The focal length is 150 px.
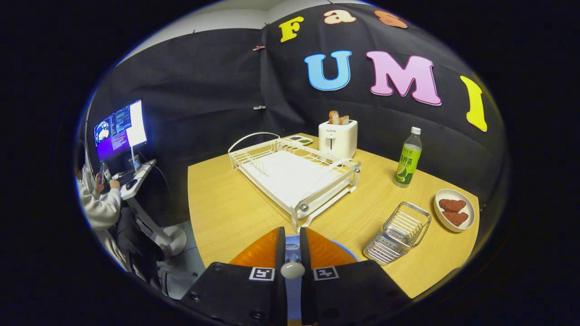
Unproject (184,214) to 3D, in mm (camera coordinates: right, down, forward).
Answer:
(-1027, 491, 1049)

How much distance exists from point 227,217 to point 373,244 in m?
0.34

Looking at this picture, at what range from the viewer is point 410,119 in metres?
0.47

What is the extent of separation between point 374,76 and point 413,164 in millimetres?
511

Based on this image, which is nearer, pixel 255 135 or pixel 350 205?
pixel 350 205

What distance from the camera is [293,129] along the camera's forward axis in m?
1.09

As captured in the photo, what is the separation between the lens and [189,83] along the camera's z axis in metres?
0.64

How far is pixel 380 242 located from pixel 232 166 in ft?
2.00

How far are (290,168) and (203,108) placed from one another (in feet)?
2.74

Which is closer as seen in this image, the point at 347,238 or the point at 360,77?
the point at 347,238

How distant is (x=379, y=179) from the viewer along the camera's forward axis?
0.44 metres

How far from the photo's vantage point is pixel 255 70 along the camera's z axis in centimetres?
90.7

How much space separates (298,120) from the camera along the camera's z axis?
1010mm

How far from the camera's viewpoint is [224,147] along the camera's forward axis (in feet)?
3.46

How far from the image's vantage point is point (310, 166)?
0.54 m

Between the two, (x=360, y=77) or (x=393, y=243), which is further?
(x=360, y=77)

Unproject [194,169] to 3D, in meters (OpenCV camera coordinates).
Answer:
(-0.515, 0.002, 0.642)

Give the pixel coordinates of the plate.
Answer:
[293, 297]
